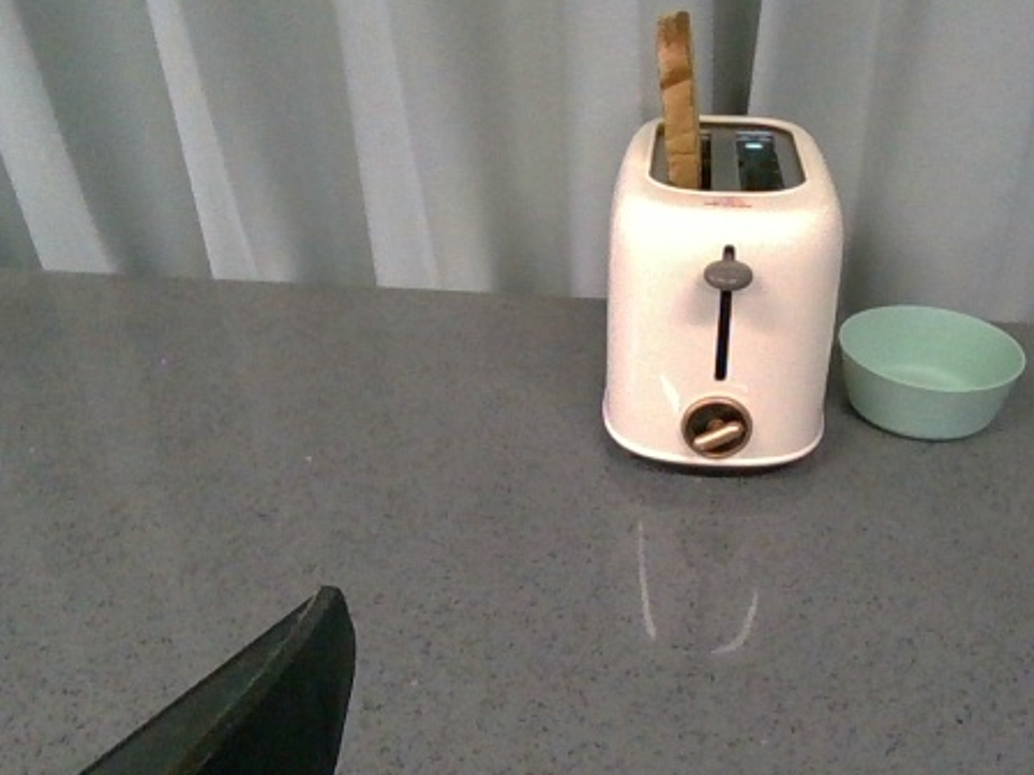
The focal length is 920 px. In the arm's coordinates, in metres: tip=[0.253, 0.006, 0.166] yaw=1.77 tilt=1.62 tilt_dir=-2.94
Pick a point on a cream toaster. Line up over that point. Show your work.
Cream toaster: at (725, 268)
Spot straight below the gripper: below the picture
Error right in the picture ≈ 0.042 m
Error up in the picture ≈ 0.366 m
Picture right, in the arm's axes = (cos(yaw), sin(yaw)) = (cos(1.77), sin(1.77)) = (-0.198, 0.980)
Picture up, in the arm's axes = (-sin(yaw), cos(yaw)) = (-0.980, -0.198)
Move = error right * picture right + error up * picture up = 0.042 * (-0.198, 0.980) + 0.366 * (-0.980, -0.198) = (-0.367, -0.031) m
Goal = tip + move = (0.253, 0.006) + (-0.367, -0.031) = (-0.114, -0.025) m
Distance to move = sqrt((-0.367)^2 + (-0.031)^2) = 0.368 m
Already lined up (within 0.02 m)? 0.368 >= 0.02, so no
